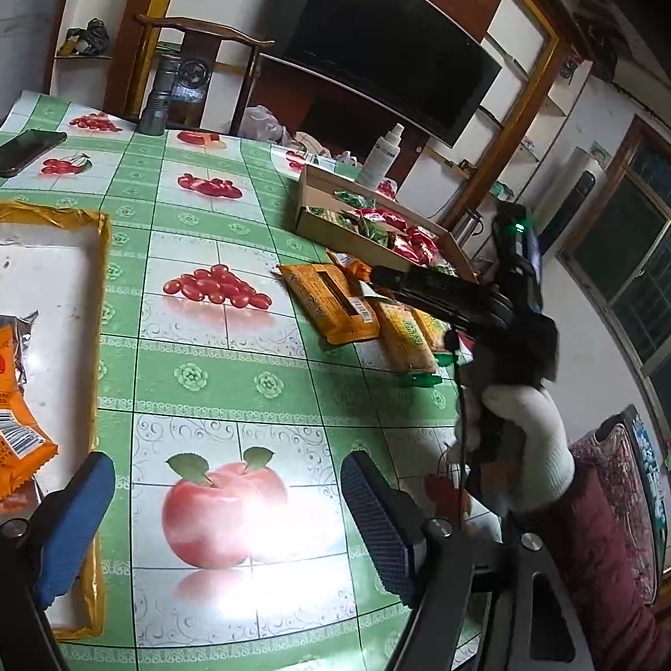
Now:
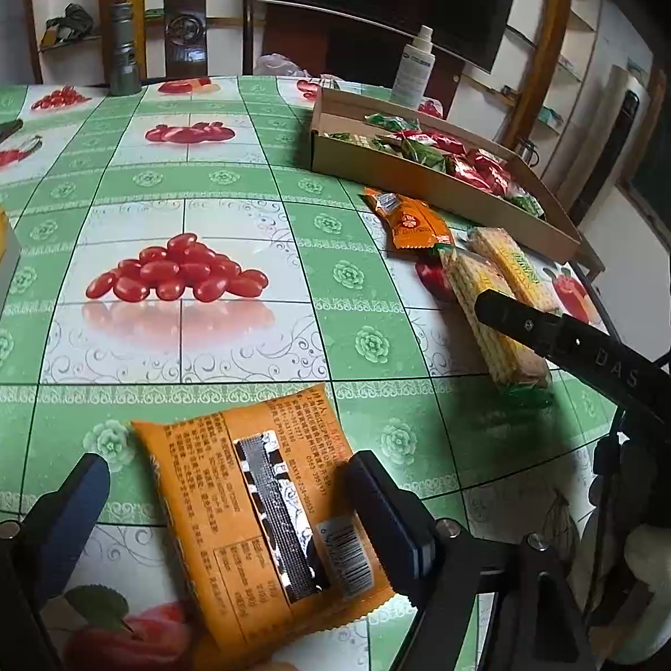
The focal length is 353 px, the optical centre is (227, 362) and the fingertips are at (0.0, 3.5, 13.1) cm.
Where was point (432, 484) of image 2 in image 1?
[362, 420]
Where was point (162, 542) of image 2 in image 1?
[226, 428]
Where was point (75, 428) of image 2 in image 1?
[167, 365]
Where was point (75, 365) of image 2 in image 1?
[163, 330]
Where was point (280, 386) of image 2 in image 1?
[281, 358]
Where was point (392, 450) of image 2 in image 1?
[340, 399]
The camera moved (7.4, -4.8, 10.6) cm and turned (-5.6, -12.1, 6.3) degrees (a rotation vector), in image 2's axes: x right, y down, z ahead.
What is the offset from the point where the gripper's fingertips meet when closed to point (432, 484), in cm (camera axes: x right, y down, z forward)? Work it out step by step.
Match in image 1: (362, 420)
Lens distortion: too large to triangulate
Estimated depth ≈ 13.1 cm
Right of the camera ≈ 9.2 cm
Down from the camera ≈ 5.4 cm
From the fingertips = (right, down, depth) − fingertips = (9.2, 5.4, 13.1) − (0.0, 3.5, 13.1) = (9.2, 1.9, 0.0) cm
Between the fingers? no
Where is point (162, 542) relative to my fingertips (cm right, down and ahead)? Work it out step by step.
Match in image 1: (226, 428)
Lens distortion: too large to triangulate
Estimated depth ≈ 11.6 cm
Right of the camera ≈ -2.4 cm
Down from the camera ≈ 6.6 cm
From the fingertips = (right, down, depth) − fingertips = (-2.4, 6.6, 11.6) − (0.0, 3.5, 13.1) = (-2.4, 3.1, -1.5) cm
Between the fingers? no
